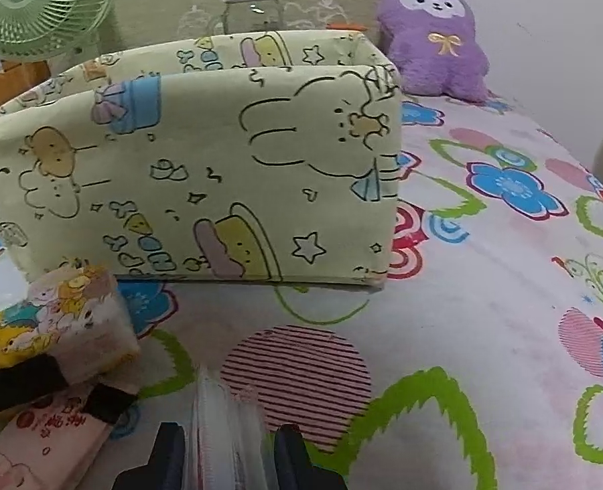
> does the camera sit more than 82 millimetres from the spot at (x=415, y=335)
Yes.
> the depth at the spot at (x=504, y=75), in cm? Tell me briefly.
The estimated depth of the spot at (x=504, y=75) from the camera is 59.9 centimetres.
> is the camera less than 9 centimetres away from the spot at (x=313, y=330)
No.
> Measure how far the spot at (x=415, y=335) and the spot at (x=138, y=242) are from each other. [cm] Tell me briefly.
Measured in 3D, the distance from the spot at (x=415, y=335) to the spot at (x=138, y=242) is 12.6 centimetres.
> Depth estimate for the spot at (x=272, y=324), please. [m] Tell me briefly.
The distance between the lens and the spot at (x=272, y=324) is 0.169 metres.
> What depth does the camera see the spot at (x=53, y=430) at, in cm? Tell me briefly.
The spot at (x=53, y=430) lies at roughly 11.3 centimetres from the camera.
